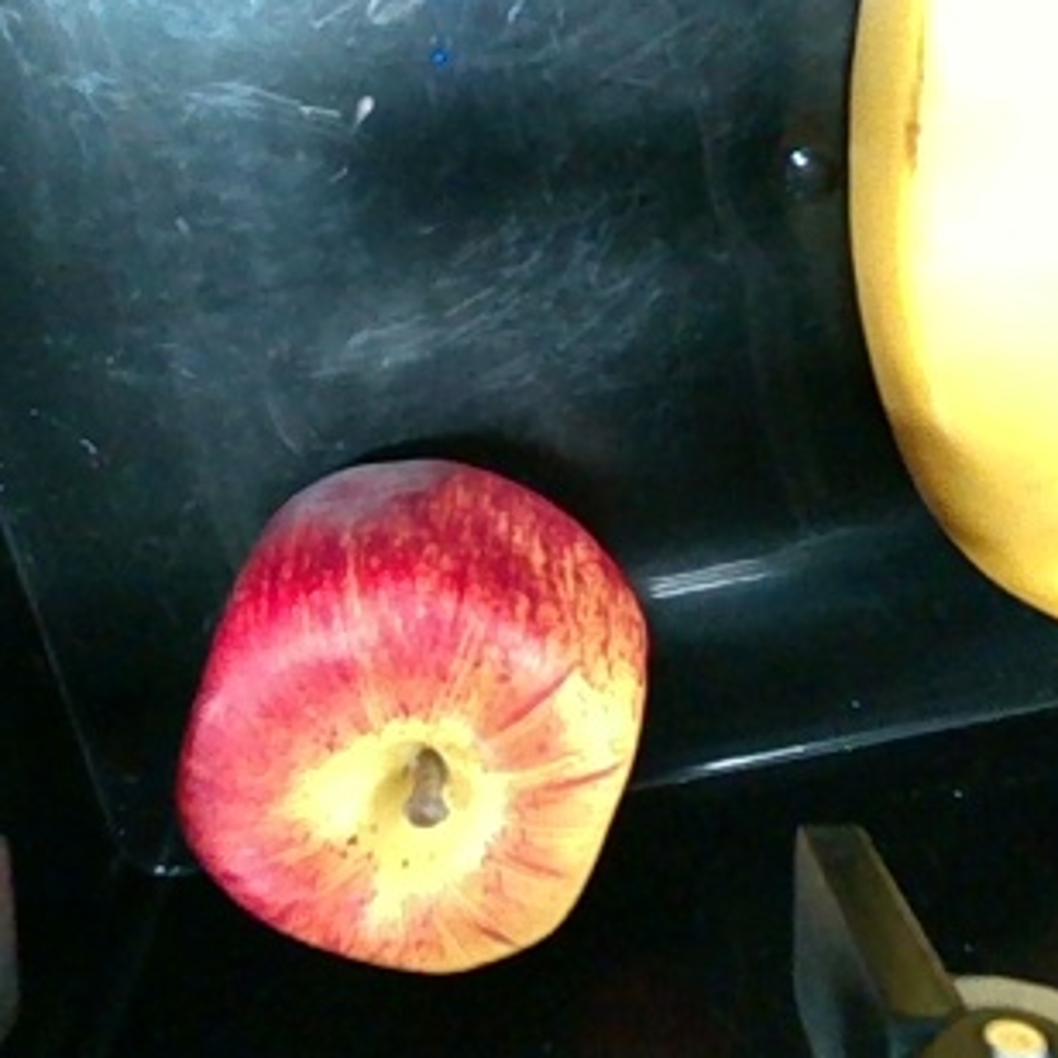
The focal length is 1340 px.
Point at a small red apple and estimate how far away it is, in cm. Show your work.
Location: (417, 716)
Edges: (333, 954), (503, 478)
Size in pixels = sqrt((503 - 333)^2 + (954 - 478)^2) = 505 px
Physical size ≈ 7.3 cm
Depth = focal length * physical size / size in pixels = 1340 * 7.3 / 505 = 19.4 cm
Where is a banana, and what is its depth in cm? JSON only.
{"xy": [1035, 139], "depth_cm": 18.4}
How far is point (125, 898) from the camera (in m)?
0.250
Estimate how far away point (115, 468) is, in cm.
23.5
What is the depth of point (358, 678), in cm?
17.6
